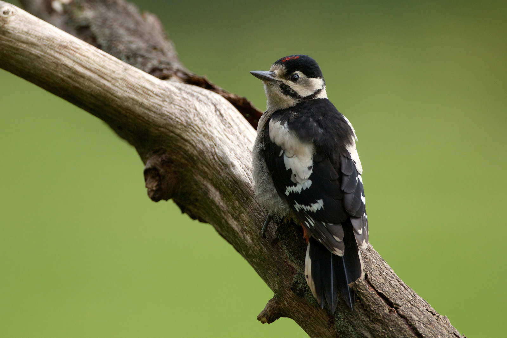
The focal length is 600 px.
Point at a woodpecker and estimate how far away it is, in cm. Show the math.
Position in the image: (311, 176)
Edge pixels: (285, 57), (352, 308)
Apparent span = √((352 - 285)² + (308 - 57)²) = 260 px
Physical span ≈ 20.0 cm
Distance = focal length × physical span / apparent span = 600 × 20.0 / 260 = 46.2 cm
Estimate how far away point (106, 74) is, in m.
0.556
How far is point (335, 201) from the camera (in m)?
0.440
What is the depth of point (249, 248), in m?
0.499
